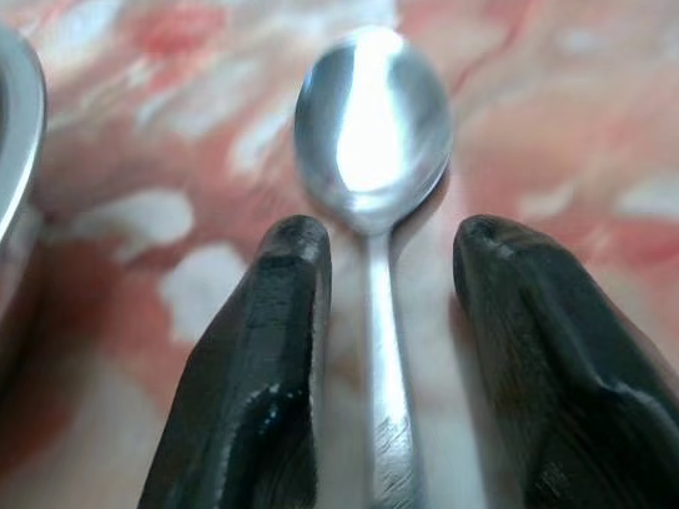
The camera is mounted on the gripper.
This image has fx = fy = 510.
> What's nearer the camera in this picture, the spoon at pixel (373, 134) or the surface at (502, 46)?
The spoon at pixel (373, 134)
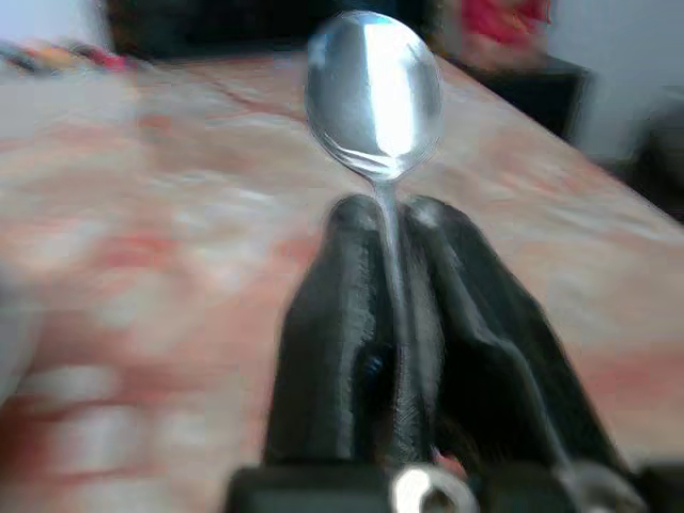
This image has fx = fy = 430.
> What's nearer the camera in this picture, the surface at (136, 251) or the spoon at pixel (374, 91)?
The spoon at pixel (374, 91)
